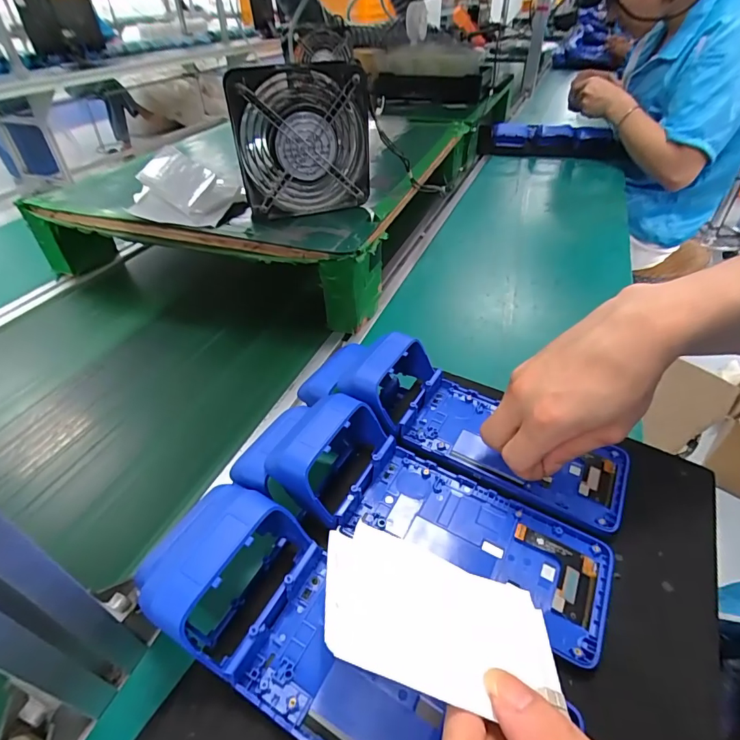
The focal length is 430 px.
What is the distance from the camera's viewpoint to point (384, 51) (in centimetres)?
107.7

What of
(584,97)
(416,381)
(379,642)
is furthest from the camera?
(584,97)

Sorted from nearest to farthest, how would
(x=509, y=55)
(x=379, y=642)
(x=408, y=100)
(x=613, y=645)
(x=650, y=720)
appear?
1. (x=379, y=642)
2. (x=650, y=720)
3. (x=613, y=645)
4. (x=408, y=100)
5. (x=509, y=55)

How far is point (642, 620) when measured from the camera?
10.22 inches

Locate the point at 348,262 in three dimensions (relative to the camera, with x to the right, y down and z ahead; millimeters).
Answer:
(-23, -115, 463)

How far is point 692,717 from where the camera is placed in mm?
222

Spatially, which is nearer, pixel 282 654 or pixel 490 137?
pixel 282 654

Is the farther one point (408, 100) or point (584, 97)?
point (408, 100)

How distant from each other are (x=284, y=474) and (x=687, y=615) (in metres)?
0.262

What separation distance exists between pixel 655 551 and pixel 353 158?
50.3 cm

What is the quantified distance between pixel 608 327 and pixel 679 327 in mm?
37

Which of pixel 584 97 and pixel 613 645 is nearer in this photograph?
pixel 613 645

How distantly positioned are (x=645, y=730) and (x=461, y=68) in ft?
4.023

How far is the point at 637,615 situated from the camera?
26.2 cm

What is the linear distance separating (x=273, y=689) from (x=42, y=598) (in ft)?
0.391

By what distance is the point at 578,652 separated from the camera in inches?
9.40

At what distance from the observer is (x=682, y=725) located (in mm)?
219

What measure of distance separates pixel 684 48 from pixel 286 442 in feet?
3.590

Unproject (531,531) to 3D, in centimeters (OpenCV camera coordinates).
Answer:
(10.9, 10.9, 29.1)

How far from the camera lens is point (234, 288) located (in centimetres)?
62.5

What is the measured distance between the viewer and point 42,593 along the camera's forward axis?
194 mm

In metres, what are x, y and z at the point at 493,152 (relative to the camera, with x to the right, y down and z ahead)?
(0.312, -0.551, 1.093)

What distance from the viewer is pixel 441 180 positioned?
2.738 feet
